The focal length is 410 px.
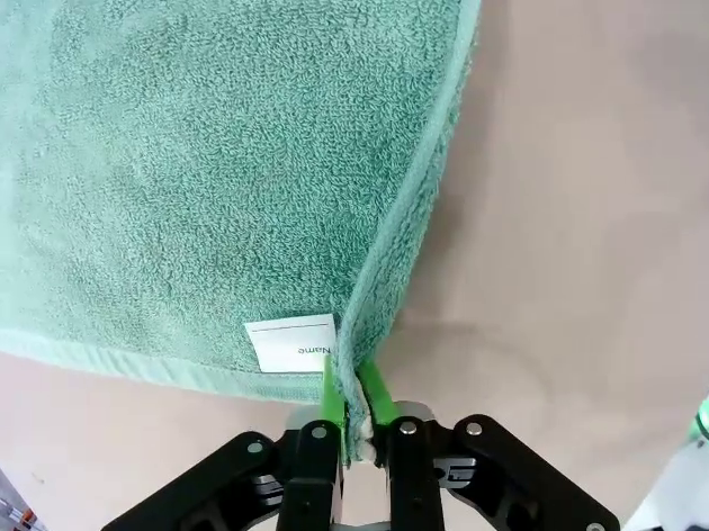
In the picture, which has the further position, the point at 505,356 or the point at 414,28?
the point at 505,356

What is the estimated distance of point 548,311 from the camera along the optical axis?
0.136 meters

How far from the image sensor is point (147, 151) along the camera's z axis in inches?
5.25

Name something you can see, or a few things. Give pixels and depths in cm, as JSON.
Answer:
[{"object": "green towel", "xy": [199, 164], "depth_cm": 13.3}]

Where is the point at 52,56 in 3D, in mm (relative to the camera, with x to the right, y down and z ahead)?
(-127, -89, 121)

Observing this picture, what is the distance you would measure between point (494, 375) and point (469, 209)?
2.64 inches

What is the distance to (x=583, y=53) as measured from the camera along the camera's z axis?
102mm

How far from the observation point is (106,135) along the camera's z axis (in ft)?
0.436

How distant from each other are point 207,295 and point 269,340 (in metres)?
0.030

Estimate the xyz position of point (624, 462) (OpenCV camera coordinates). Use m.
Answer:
(0.140, 0.102, 0.161)

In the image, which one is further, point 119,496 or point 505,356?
point 119,496

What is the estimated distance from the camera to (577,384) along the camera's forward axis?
147 mm

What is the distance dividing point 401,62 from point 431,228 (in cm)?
5.4

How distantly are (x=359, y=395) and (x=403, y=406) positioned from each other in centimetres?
2.1

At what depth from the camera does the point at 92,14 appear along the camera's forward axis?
11.4 cm

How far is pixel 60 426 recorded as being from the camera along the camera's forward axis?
216 mm

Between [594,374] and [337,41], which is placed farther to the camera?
[594,374]

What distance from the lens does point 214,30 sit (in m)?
0.114
